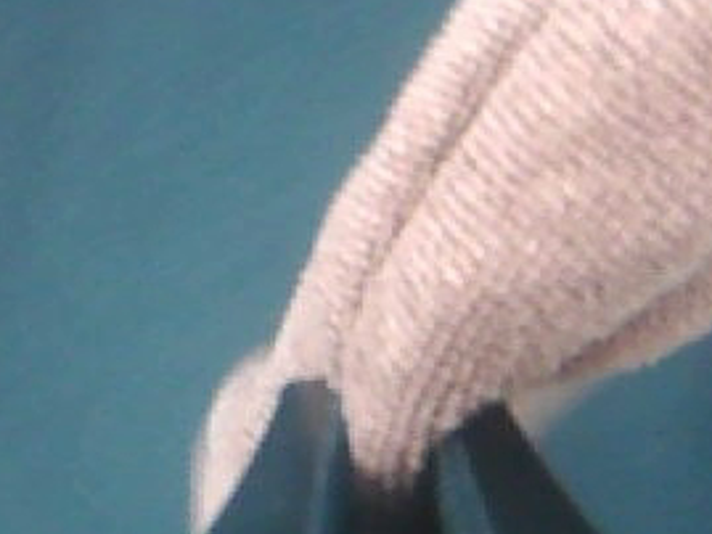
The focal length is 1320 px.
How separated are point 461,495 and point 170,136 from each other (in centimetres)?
41.7

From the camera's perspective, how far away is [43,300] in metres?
0.507

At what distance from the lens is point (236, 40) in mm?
496

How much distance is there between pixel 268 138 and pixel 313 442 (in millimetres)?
386

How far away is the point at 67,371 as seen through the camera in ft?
1.632

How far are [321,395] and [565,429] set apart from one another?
0.324 meters

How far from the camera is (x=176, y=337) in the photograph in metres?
0.483

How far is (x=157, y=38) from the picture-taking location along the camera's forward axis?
0.510 meters

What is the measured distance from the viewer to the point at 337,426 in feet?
0.349

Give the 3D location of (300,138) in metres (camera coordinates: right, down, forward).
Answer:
(-0.020, -0.047, 0.478)

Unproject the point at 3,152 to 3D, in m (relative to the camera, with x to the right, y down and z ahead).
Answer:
(-0.140, -0.046, 0.527)

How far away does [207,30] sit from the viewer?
0.502 metres

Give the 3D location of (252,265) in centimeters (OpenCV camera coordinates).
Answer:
(-3.7, -0.1, 47.6)

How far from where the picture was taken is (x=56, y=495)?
489 mm

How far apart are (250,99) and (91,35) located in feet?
0.260

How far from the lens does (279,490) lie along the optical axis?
3.80 inches

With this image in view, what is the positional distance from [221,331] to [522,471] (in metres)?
0.382
